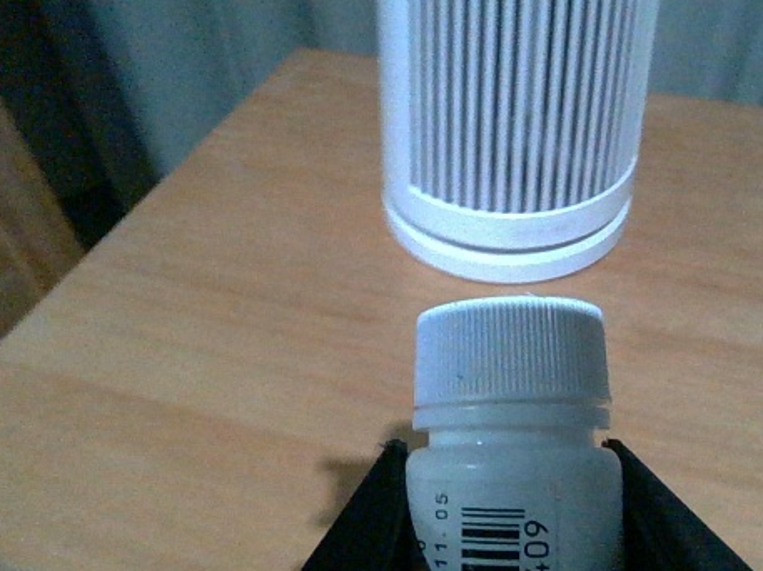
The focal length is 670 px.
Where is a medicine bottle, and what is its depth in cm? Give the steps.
Location: (511, 486)
Edge pixels: (409, 503), (620, 503)
Size in the image = 620 - 409 = 211 px
True size ≈ 2.6 cm
Distance = focal length * true size / size in the image = 670 * 2.6 / 211 = 8.3 cm
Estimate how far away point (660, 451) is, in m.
0.237
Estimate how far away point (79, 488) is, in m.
0.231
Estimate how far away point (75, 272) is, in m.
0.310
